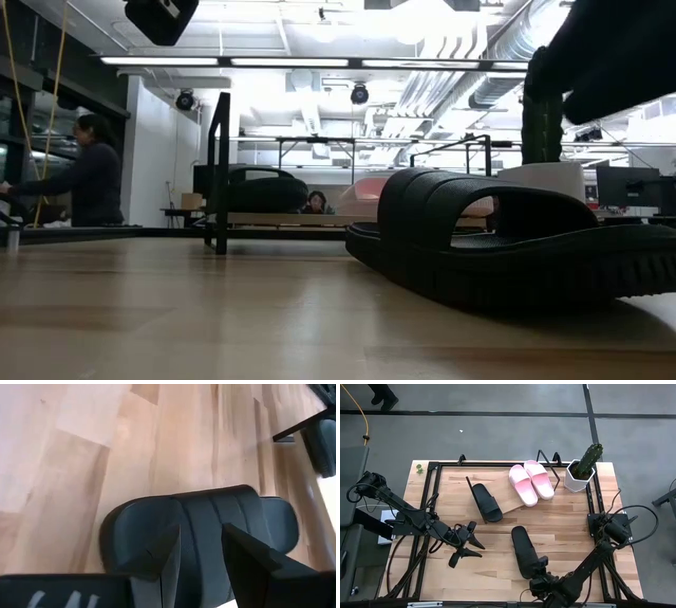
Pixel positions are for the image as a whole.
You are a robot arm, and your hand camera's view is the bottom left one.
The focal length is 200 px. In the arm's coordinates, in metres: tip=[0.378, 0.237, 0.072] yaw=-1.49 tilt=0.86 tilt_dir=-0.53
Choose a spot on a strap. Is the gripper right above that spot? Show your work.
Strap: at (199, 530)
Spot straight below the gripper: (144, 542)
Error right in the image ≈ 0.023 m
Error up in the image ≈ 0.006 m
Image right, in the arm's axes = (cos(yaw), sin(yaw)) = (cos(-1.49), sin(-1.49)) = (0.081, -0.997)
Image up, in the arm's axes = (-sin(yaw), cos(yaw)) = (0.997, 0.081)
Move = error right * image right + error up * image up = 0.023 * (0.081, -0.997) + 0.006 * (0.997, 0.081) = (0.008, -0.022) m
Goal = tip + move = (0.378, 0.237) + (0.008, -0.022) = (0.386, 0.215) m
Distance to move = sqrt(0.008^2 + (-0.022)^2) = 0.023 m
Lined up (within 0.02 m)? 0.023 >= 0.02, so no
